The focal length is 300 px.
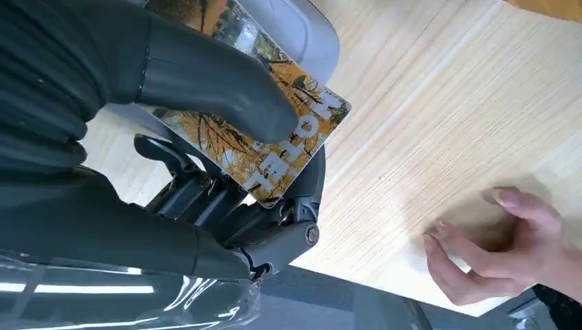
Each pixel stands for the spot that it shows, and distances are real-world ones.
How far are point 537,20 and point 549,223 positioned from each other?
173 millimetres

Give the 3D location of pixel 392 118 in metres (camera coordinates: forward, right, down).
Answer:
(0.212, 0.072, -0.035)

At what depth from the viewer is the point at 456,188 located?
0.266 meters

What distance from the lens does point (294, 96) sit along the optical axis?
12.1 cm

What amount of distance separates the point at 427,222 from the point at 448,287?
0.061 m

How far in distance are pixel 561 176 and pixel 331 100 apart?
0.913 ft

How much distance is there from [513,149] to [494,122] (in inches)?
1.60

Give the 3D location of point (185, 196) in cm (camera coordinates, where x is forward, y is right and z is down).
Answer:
(13.6, -4.8, 1.4)

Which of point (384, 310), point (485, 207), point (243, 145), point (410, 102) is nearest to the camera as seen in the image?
point (243, 145)

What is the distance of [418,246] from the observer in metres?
0.319

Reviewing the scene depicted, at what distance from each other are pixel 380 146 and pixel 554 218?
171 millimetres

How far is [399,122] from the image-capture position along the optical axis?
0.214 meters

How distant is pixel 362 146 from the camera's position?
225mm

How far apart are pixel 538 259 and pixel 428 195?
0.106 meters

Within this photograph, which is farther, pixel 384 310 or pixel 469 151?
pixel 384 310

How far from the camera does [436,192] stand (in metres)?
0.266

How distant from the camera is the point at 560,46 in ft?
0.622

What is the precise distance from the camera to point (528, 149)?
0.800ft

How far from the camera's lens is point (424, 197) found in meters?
0.269

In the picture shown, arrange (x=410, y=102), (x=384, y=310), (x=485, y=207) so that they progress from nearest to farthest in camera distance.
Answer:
(x=410, y=102)
(x=485, y=207)
(x=384, y=310)

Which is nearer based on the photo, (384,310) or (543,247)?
(543,247)

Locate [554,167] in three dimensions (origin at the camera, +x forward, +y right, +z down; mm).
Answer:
(262, 235, 0)
